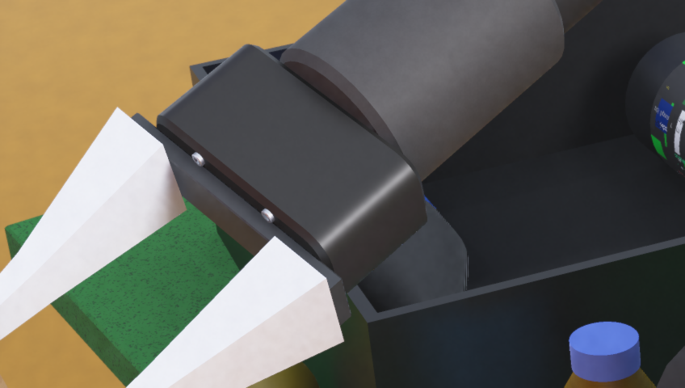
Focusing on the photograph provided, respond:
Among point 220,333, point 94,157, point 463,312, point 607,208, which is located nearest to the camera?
point 220,333

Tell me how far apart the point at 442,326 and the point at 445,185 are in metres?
0.41

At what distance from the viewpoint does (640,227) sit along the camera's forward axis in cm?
124.4

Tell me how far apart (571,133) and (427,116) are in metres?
0.75

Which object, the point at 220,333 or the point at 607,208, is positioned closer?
the point at 220,333

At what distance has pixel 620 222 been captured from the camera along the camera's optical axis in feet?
4.12

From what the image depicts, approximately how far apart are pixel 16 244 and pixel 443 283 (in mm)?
395

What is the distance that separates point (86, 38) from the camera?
14.369ft

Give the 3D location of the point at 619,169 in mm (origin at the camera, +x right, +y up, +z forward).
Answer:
(187, 17, 1330)

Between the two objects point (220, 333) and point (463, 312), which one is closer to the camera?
point (220, 333)

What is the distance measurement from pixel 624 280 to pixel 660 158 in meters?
0.40

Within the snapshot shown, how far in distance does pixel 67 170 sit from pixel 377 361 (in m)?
2.81

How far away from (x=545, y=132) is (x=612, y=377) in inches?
20.93

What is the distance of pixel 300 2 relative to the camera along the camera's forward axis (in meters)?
4.42

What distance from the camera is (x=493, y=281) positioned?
1202 mm

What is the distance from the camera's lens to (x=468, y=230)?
1272 mm

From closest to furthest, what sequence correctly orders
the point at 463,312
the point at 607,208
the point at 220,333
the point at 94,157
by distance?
the point at 220,333 → the point at 94,157 → the point at 463,312 → the point at 607,208

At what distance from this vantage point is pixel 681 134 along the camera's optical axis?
1231 mm

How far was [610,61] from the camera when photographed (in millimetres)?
1355

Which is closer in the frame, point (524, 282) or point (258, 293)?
point (258, 293)

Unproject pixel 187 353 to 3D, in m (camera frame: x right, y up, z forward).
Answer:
(-0.047, -0.048, 0.597)

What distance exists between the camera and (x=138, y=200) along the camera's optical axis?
2.111ft

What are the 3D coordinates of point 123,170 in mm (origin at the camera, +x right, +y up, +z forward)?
(-70, 7, 635)
